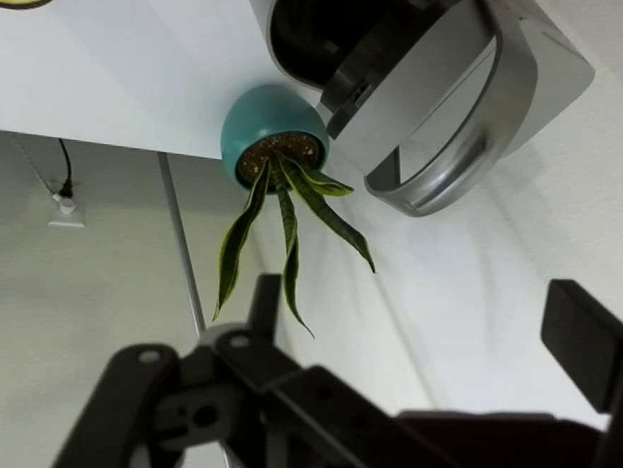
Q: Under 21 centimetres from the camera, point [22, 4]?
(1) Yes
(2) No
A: 2
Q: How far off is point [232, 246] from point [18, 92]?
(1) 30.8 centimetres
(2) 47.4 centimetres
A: 1
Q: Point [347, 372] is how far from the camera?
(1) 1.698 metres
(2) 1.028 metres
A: 2
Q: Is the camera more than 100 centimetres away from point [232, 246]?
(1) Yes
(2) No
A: 2
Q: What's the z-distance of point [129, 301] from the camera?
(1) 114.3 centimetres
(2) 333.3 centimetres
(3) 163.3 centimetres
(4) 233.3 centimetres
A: 1
